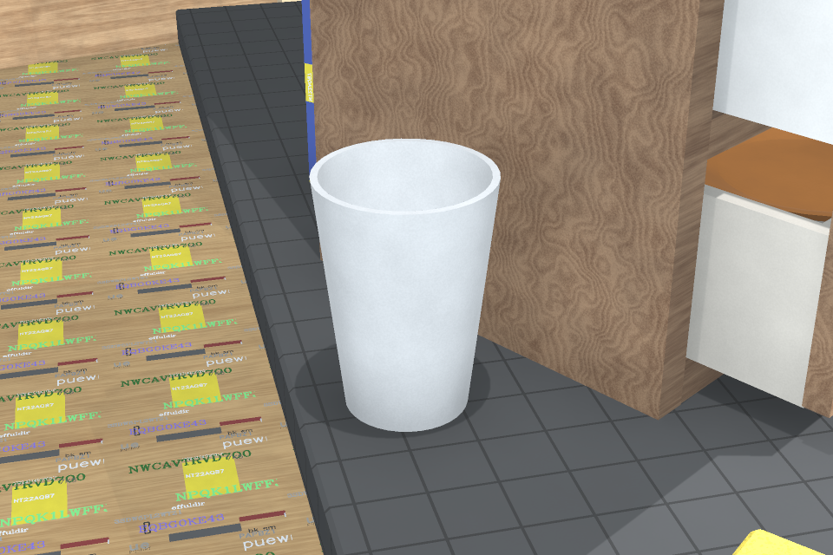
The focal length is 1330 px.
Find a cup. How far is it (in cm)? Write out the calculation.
Position in the image: (405, 273)
Edge pixels: (399, 139), (445, 423)
Size in the image = √((445 − 399)² + (423 − 139)²) = 288 px
Actual size ≈ 11.7 cm
Distance from the camera = focal length × actual size / size in the image = 1330 × 11.7 / 288 = 54.0 cm
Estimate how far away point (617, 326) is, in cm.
54.1
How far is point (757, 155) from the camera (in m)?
0.730
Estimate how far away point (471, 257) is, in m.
0.502
